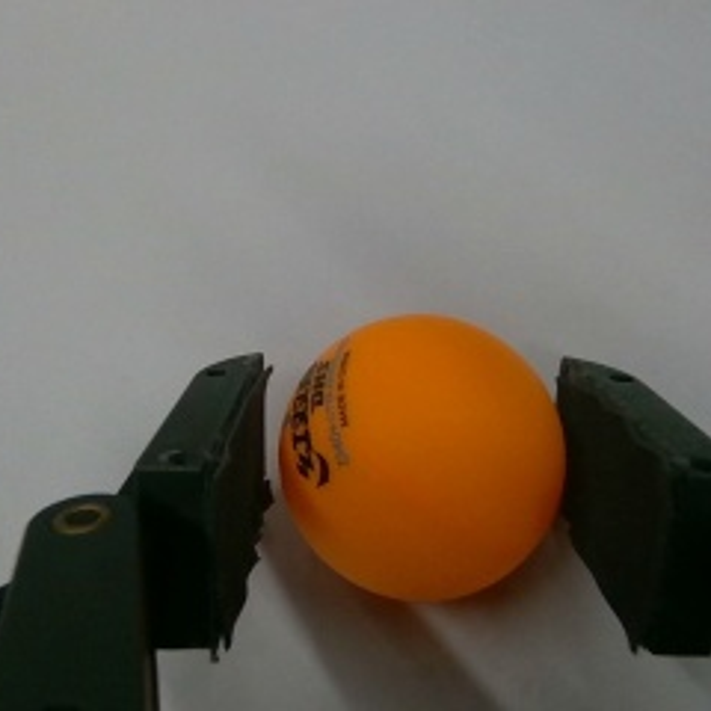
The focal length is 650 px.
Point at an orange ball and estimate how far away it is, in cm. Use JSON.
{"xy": [422, 436], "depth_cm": 7.0}
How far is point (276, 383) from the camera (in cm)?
12.2
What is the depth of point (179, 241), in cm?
13.8
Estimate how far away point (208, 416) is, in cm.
7.7
